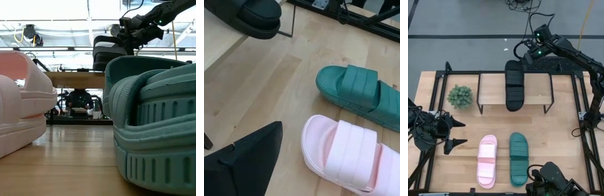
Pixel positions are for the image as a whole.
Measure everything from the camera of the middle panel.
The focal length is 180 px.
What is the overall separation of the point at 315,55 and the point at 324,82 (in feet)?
0.573

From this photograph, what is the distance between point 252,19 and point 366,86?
9.52 inches

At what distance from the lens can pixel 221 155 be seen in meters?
0.069

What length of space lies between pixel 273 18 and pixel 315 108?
213 mm

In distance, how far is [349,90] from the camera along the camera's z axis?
35.8cm

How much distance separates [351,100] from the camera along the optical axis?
37.0 centimetres

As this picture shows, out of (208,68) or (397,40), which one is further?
(397,40)

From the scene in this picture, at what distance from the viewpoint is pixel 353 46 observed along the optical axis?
59.3cm

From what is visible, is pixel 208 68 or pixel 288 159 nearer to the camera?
pixel 208 68

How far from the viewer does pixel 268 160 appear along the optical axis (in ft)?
0.295

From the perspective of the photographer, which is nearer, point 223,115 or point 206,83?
point 223,115

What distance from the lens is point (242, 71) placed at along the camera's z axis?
46.5cm

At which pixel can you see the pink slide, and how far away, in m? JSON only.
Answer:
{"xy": [353, 155], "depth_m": 0.266}

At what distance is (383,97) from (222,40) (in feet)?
1.088

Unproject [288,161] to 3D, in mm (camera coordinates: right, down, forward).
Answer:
(-24, 121, 338)

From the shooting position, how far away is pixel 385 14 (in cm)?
61.6

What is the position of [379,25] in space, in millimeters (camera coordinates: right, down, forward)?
(310, -293, 673)

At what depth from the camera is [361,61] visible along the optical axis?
54.9cm
